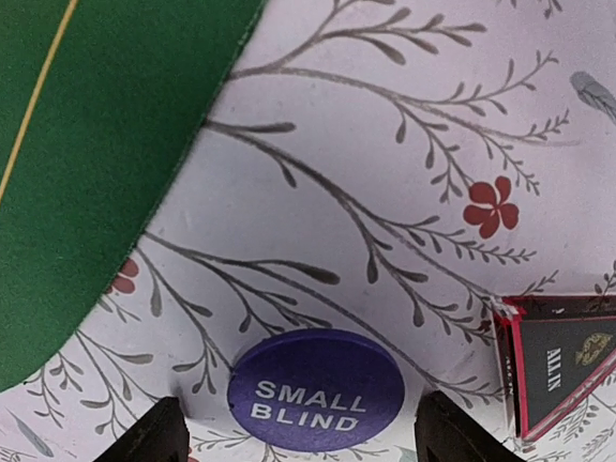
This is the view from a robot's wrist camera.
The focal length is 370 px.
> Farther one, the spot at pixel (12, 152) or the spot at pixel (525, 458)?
the spot at pixel (525, 458)
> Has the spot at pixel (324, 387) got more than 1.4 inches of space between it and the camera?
yes
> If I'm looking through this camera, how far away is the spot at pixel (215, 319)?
about 3.2 inches
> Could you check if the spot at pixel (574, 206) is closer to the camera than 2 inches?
no
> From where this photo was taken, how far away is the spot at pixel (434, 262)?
about 3.0 inches
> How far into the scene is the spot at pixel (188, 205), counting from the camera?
about 2.8 inches
